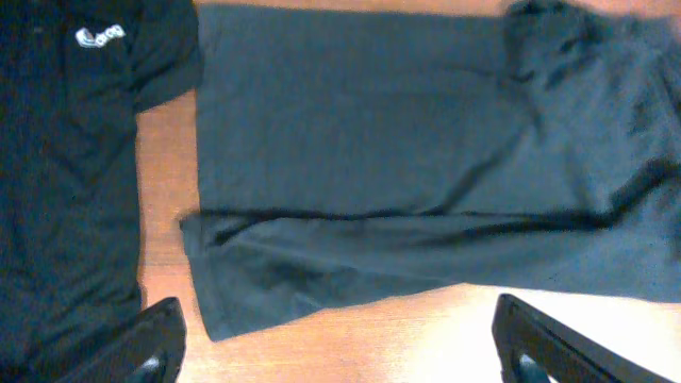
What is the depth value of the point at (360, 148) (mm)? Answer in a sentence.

That's 402mm.

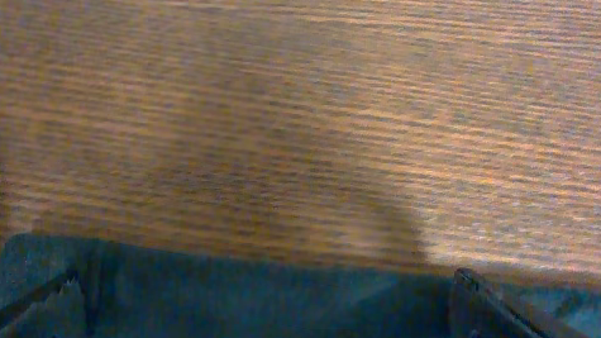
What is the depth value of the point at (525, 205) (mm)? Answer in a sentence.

That's 117mm.

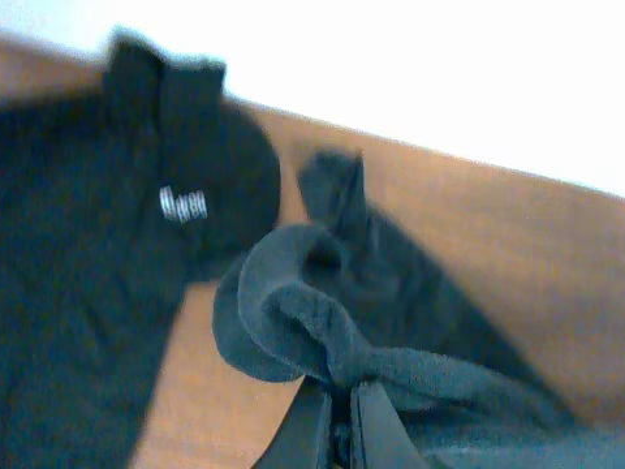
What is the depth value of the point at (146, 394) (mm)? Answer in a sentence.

That's 385mm.

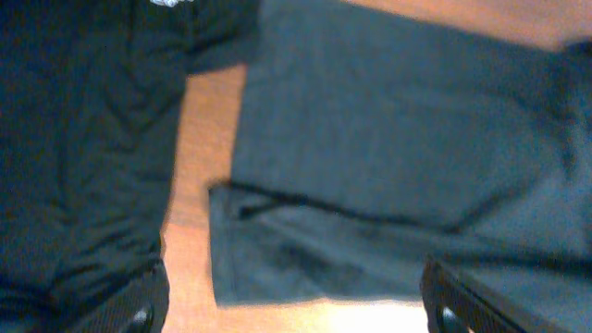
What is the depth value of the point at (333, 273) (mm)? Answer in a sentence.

That's 335mm.

